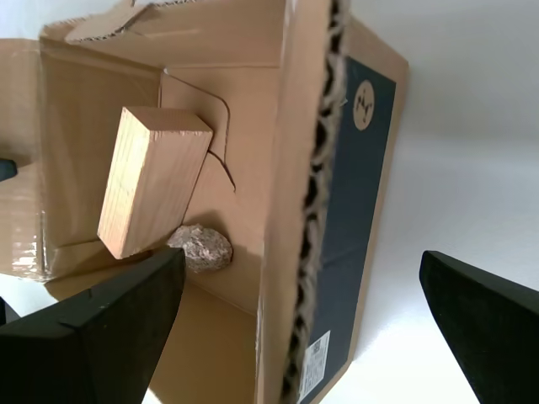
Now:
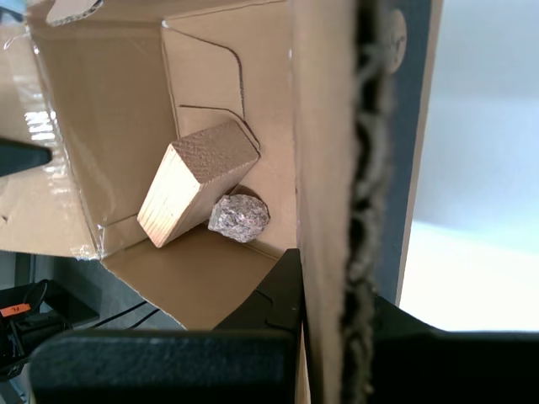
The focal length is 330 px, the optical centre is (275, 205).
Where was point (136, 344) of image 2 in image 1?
on the gripper
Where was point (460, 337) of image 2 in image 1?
on the gripper
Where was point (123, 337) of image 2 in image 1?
on the gripper
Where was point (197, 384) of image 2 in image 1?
on the gripper
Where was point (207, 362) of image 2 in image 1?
on the gripper
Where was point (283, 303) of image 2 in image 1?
on the gripper
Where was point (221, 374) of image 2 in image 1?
on the gripper
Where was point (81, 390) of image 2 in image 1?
on the gripper
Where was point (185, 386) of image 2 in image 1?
on the gripper
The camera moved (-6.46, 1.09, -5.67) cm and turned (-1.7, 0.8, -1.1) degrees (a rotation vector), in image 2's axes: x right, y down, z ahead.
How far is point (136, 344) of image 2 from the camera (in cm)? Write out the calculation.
Same point in image 1: it moves with the camera, so can't triangulate
Depth by eye ≈ 3.5 cm
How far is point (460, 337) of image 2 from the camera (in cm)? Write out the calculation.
Same point in image 1: it moves with the camera, so can't triangulate
Depth by eye ≈ 3.5 cm
